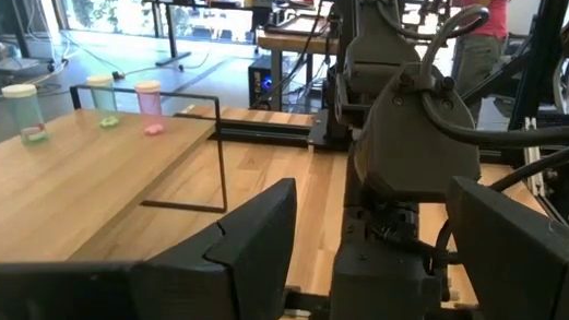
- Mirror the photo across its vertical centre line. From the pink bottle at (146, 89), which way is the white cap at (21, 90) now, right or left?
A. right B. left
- A
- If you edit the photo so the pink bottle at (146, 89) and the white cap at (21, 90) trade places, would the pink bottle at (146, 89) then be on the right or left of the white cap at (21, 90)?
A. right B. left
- B
